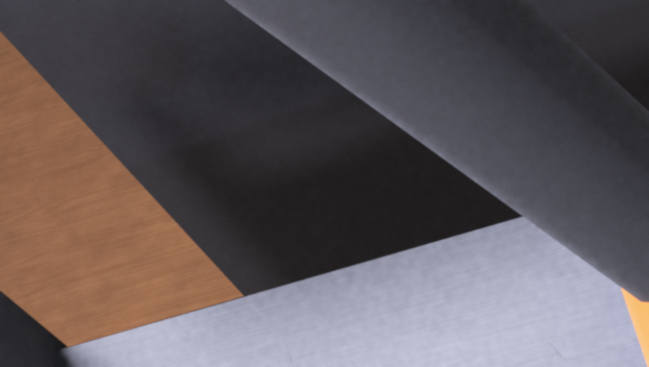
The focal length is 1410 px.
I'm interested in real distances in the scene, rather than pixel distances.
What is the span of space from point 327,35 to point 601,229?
0.502 feet

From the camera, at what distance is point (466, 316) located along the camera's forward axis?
2.735 feet

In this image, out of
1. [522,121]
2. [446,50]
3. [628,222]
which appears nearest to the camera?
[446,50]

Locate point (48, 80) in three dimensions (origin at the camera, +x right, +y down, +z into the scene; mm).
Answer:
(-214, -80, 1096)

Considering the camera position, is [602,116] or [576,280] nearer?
[602,116]

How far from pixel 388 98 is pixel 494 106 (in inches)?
1.39

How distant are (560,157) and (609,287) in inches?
13.72

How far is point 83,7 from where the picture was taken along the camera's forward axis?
103.4 cm

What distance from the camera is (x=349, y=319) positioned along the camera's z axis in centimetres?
86.4

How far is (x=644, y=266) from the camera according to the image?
0.537 meters

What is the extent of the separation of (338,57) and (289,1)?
31mm

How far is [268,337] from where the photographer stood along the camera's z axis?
0.880 metres

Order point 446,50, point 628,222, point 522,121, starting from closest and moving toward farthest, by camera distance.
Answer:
point 446,50 < point 522,121 < point 628,222

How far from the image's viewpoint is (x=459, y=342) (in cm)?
82.6

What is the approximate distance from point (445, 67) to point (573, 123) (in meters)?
0.064

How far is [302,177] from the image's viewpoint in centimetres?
122.4

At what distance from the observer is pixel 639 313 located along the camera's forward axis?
1.908 ft

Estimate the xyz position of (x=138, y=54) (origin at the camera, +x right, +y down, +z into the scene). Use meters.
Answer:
(-0.143, -0.099, 1.080)

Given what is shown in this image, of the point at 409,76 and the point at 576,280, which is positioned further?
the point at 576,280

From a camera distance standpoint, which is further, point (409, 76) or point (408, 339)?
point (408, 339)

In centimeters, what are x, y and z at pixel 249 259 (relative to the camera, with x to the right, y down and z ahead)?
(-7.1, 7.1, 132.3)

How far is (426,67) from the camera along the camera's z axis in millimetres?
429

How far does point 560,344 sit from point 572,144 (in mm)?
345
